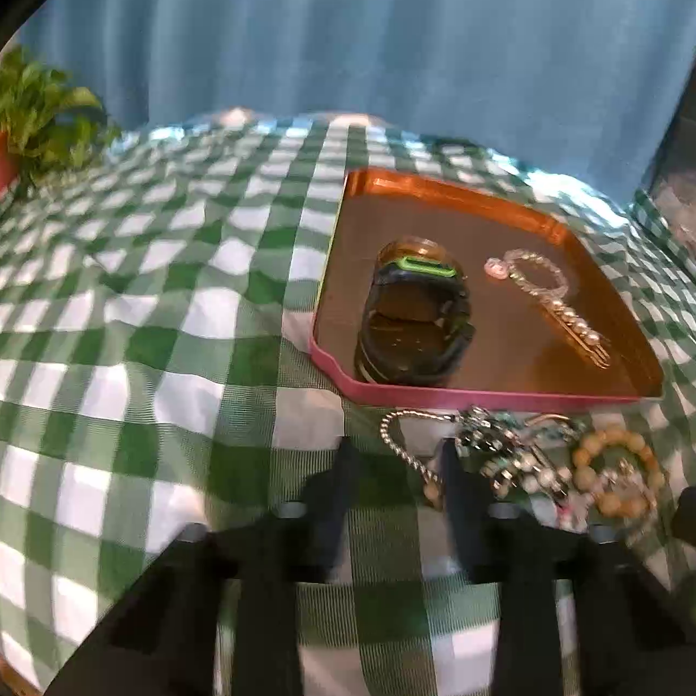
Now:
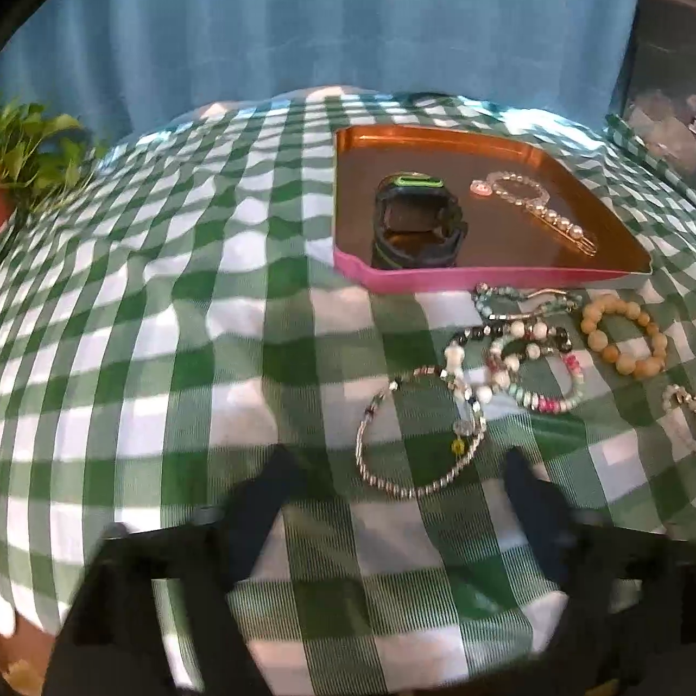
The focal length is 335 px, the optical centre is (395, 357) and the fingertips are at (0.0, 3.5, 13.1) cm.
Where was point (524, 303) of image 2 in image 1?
[520, 431]
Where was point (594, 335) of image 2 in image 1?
[584, 471]
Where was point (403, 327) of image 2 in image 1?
[375, 448]
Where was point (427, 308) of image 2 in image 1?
[408, 428]
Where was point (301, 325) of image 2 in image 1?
[258, 429]
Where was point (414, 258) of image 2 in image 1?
[403, 368]
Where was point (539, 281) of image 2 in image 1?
[542, 407]
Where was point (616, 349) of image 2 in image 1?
[606, 486]
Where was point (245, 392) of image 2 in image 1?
[187, 499]
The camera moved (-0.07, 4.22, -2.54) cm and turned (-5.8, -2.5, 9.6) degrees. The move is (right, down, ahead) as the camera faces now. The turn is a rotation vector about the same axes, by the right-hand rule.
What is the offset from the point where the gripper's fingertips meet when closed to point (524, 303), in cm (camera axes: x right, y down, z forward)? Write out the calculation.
Match in image 1: (520, 431)
Lens distortion: too large to triangulate
Estimated depth ≈ 18.6 cm
Right of the camera ≈ 7.7 cm
Down from the camera ≈ -3.2 cm
From the fingertips = (right, down, depth) − fingertips = (7.7, -3.2, 18.6) − (0.0, 3.5, 13.1) = (7.7, -6.7, 5.5) cm
Would the fingertips close on that exact spot? no
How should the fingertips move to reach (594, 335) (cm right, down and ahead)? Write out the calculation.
Match in image 1: (584, 471)
Lens distortion: too large to triangulate
Estimated depth ≈ 17.0 cm
Right of the camera ≈ 11.6 cm
Down from the camera ≈ -1.3 cm
From the fingertips = (right, down, depth) − fingertips = (11.6, -1.3, 17.0) − (0.0, 3.5, 13.1) = (11.6, -4.8, 3.9) cm
Would the fingertips close on that exact spot? no
